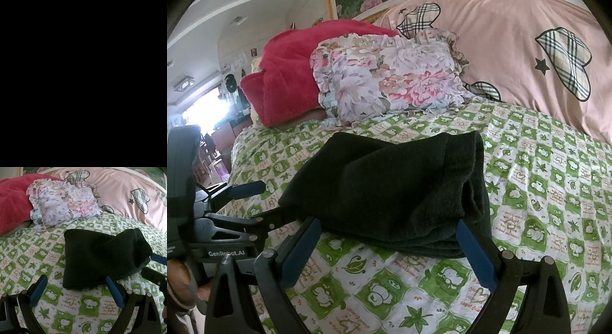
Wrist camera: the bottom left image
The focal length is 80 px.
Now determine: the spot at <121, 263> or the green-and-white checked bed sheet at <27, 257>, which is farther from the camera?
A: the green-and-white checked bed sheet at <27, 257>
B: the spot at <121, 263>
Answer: A
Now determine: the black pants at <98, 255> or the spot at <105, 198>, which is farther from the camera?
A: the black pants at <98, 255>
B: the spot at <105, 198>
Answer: B
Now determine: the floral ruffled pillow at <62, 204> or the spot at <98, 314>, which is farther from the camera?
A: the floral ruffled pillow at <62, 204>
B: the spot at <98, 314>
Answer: A
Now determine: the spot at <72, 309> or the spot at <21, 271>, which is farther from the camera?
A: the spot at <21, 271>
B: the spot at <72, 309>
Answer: A
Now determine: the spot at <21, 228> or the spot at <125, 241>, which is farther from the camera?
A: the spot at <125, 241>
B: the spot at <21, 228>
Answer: B
